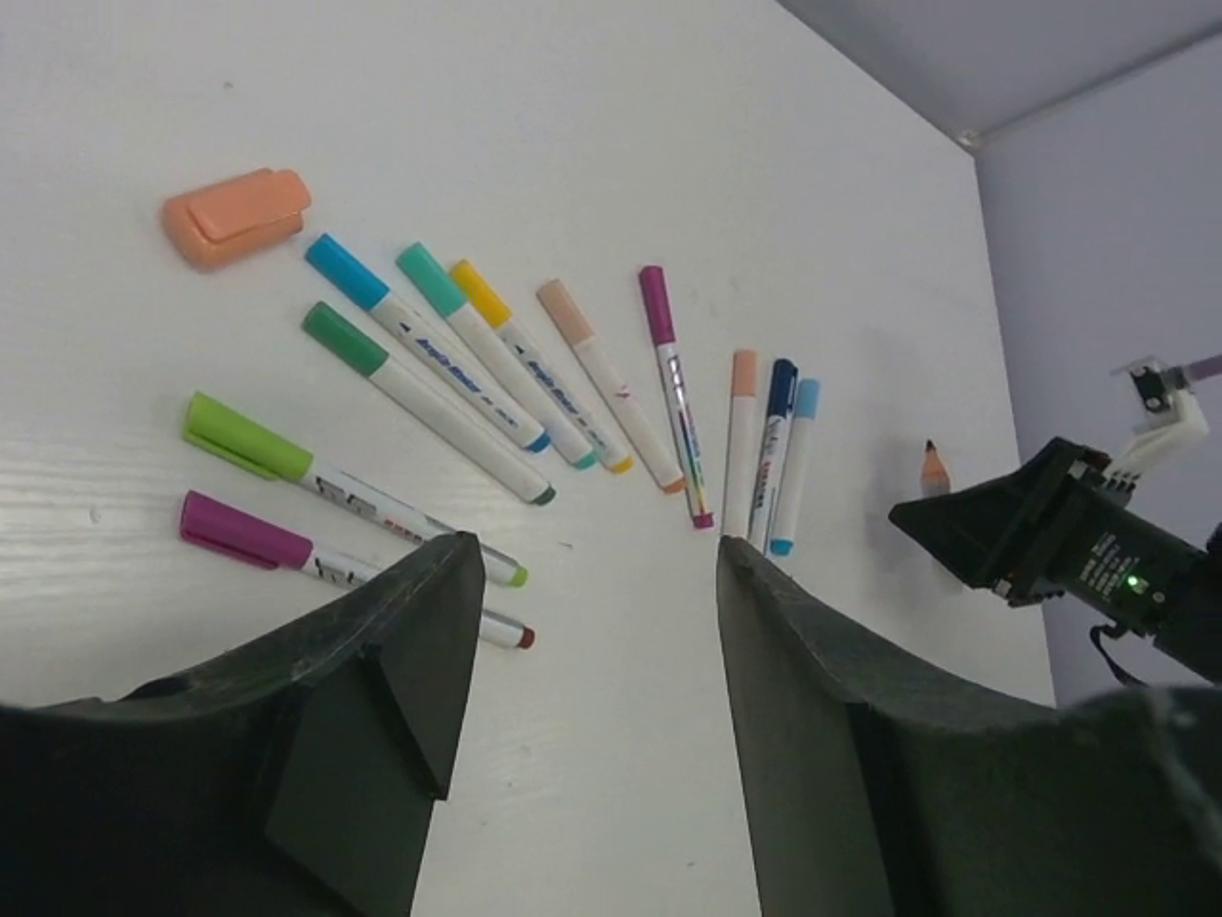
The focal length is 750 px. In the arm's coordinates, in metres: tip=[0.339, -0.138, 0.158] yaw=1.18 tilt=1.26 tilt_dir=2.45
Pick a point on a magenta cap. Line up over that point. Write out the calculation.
Magenta cap: pixel (210, 524)
Spot straight below the gripper: (312, 589)
Offset right in the image ≈ -0.037 m
Offset up in the image ≈ 0.016 m
Image right, in the arm's axes = (cos(yaw), sin(yaw)) = (cos(1.18), sin(1.18)) = (0.381, 0.925)
Image up, in the arm's axes = (-sin(yaw), cos(yaw)) = (-0.925, 0.381)
Move = offset right · image right + offset up · image up = -0.037 · (0.381, 0.925) + 0.016 · (-0.925, 0.381) = (-0.029, -0.028) m
Target = tip + move = (0.339, -0.138) + (-0.029, -0.028) = (0.310, -0.166) m
Length of the move = √((-0.029)² + (-0.028)²) = 0.040 m
Lined up already (within 0.02 m)? 0.040 ≥ 0.02, so no
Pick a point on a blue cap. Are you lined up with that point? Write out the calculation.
Blue cap: pixel (329, 256)
Spot straight below the gripper: (312, 589)
Offset right in the image ≈ -0.011 m (measured parallel to the ground, though from here the point appears right of the landing spot)
Offset up in the image ≈ 0.119 m
Image right, in the arm's axes = (cos(yaw), sin(yaw)) = (cos(1.18), sin(1.18)) = (0.381, 0.925)
Image up, in the arm's axes = (-sin(yaw), cos(yaw)) = (-0.925, 0.381)
Move = offset right · image right + offset up · image up = -0.011 · (0.381, 0.925) + 0.119 · (-0.925, 0.381) = (-0.114, 0.035) m
Target = tip + move = (0.339, -0.138) + (-0.114, 0.035) = (0.225, -0.103) m
Length of the move = √((-0.114)² + 0.035²) = 0.119 m
Lined up (within 0.02 m)? 0.119 ≥ 0.02, so no
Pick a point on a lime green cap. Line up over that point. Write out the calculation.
Lime green cap: pixel (214, 428)
Spot straight below the gripper: (312, 589)
Offset right in the image ≈ -0.040 m
Offset up in the image ≈ 0.046 m
Image right, in the arm's axes = (cos(yaw), sin(yaw)) = (cos(1.18), sin(1.18)) = (0.381, 0.925)
Image up, in the arm's axes = (-sin(yaw), cos(yaw)) = (-0.925, 0.381)
Move = offset right · image right + offset up · image up = -0.040 · (0.381, 0.925) + 0.046 · (-0.925, 0.381) = (-0.058, -0.019) m
Target = tip + move = (0.339, -0.138) + (-0.058, -0.019) = (0.281, -0.157) m
Length of the move = √((-0.058)² + (-0.019)²) = 0.061 m
Lined up already (within 0.02 m)? 0.061 ≥ 0.02, so no
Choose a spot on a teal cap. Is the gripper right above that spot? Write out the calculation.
Teal cap: pixel (417, 262)
Spot straight below the gripper: (312, 589)
Offset right in the image ≈ 0.024 m
Offset up in the image ≈ 0.130 m
Image right, in the arm's axes = (cos(yaw), sin(yaw)) = (cos(1.18), sin(1.18)) = (0.381, 0.925)
Image up, in the arm's axes = (-sin(yaw), cos(yaw)) = (-0.925, 0.381)
Move = offset right · image right + offset up · image up = 0.024 · (0.381, 0.925) + 0.130 · (-0.925, 0.381) = (-0.111, 0.072) m
Target = tip + move = (0.339, -0.138) + (-0.111, 0.072) = (0.228, -0.066) m
Length of the move = √((-0.111)² + 0.072²) = 0.132 m
Lined up (within 0.02 m)? 0.132 ≥ 0.02, so no
